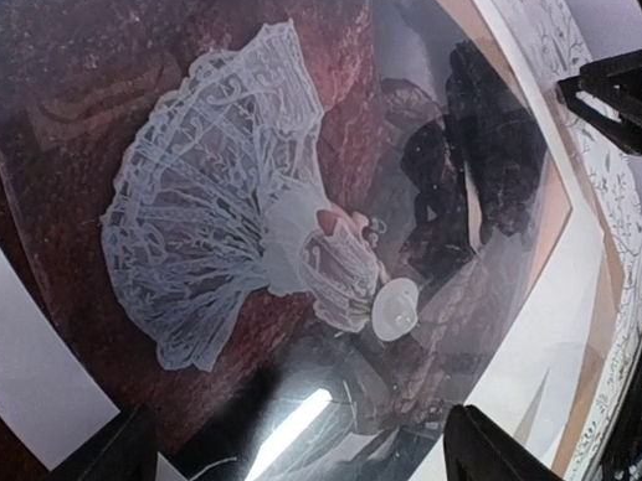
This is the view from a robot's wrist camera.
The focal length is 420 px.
The point at (529, 228) lies at roughly 21.4 centimeters from the camera.
Looking through the camera, the point at (206, 181) is about 11.8 centimeters away.
In camera coordinates, the point at (355, 305) has a depth of 14.3 centimeters.
The segment joining the point at (276, 73) and the point at (162, 474) has a length of 13.0 centimeters.
Seen from the camera, the point at (162, 474) lies at a depth of 10.0 centimeters.
The camera's distance to the point at (276, 73) comes out to 13.5 centimeters.
Relative to the camera, the point at (118, 222) sits at a depth of 10.3 centimeters.
